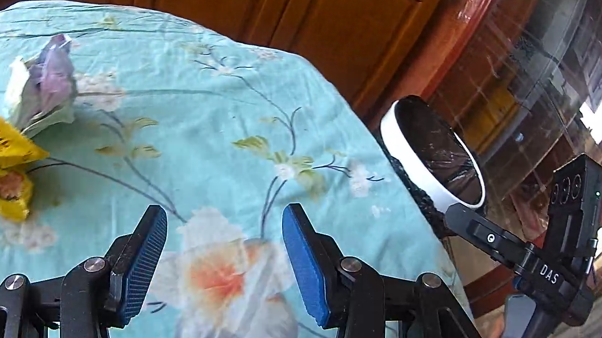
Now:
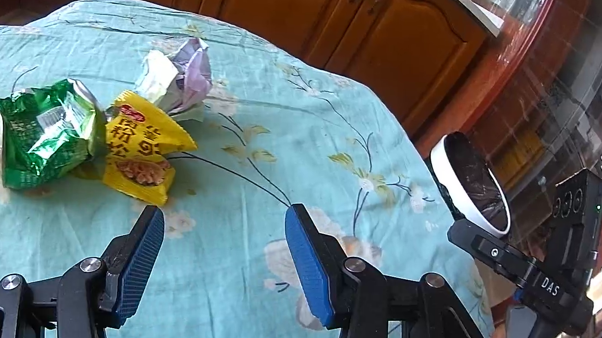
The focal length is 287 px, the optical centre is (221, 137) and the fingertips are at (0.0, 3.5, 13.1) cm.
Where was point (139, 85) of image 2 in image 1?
[6, 95]
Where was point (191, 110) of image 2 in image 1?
[54, 112]
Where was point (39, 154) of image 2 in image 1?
out of view
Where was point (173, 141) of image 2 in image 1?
[19, 152]
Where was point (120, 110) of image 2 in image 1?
out of view
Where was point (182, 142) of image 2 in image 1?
[29, 151]
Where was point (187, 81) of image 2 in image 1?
[45, 83]
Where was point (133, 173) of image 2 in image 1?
out of view
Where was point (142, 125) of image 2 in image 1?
out of view
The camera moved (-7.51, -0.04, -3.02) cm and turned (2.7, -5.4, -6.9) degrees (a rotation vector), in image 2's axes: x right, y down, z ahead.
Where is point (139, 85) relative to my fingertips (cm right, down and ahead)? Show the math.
In image 1: (6, 95)
Lens distortion: too large to triangulate
Depth by eye ~ 21.1 cm
Right of the camera ~ -6.3 cm
Down from the camera ~ -4.0 cm
Offset = (right, down, depth) - fingertips = (-6.3, -4.0, 21.1) - (0.0, 3.5, 13.1) = (-6.3, -7.5, 8.0) cm
Between the fingers? no
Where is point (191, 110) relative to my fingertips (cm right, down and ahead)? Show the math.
In image 1: (54, 112)
Lens distortion: too large to triangulate
Depth by eye ~ 21.9 cm
Right of the camera = (x - centre x) * depth / focal length = (191 - 221) * 21.9 / 287 = -2.3 cm
Down from the camera = (y - centre y) * depth / focal length = (110 - 137) * 21.9 / 287 = -2.1 cm
Offset = (right, down, depth) - fingertips = (-2.3, -2.1, 21.9) - (0.0, 3.5, 13.1) = (-2.3, -5.6, 8.8) cm
Between the fingers? no
